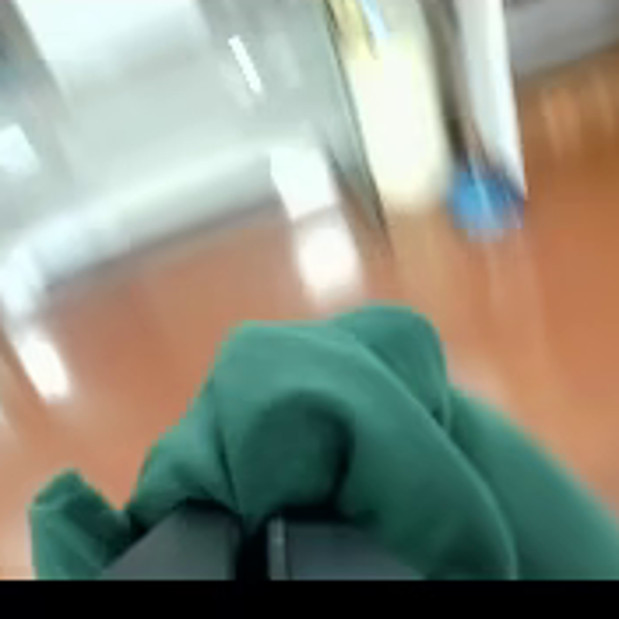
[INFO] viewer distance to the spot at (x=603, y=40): 1.20 m
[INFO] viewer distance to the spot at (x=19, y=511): 0.73 m
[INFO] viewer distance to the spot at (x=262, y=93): 1.13 m
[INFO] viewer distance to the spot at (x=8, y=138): 1.09 m
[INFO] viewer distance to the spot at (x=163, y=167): 1.16 m
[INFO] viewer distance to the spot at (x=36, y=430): 0.82 m
